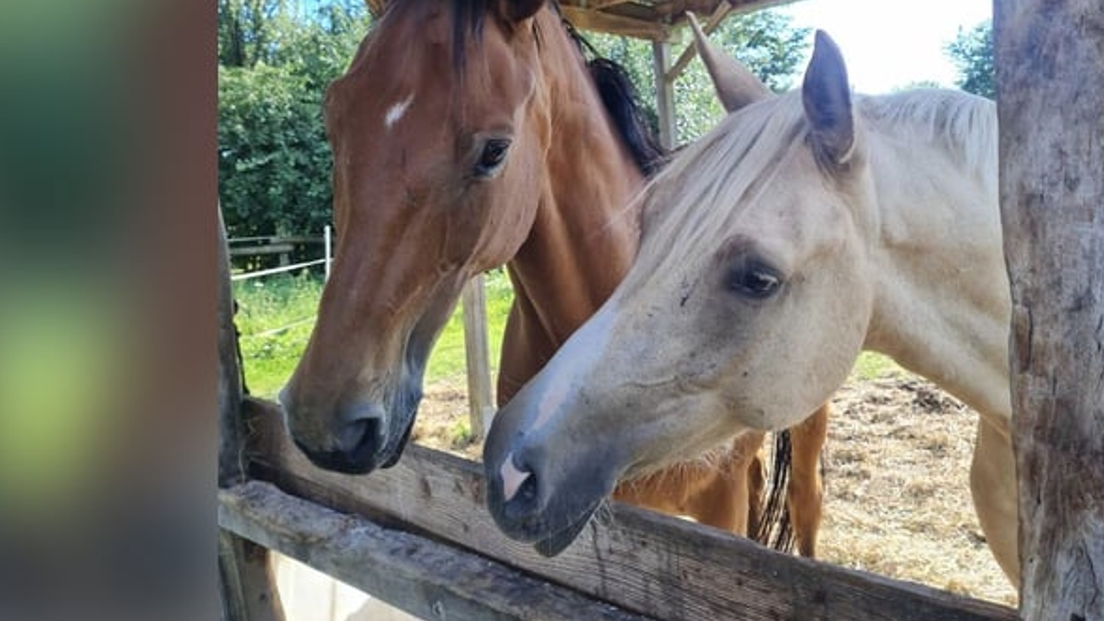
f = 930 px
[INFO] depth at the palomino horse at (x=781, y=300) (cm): 133.9
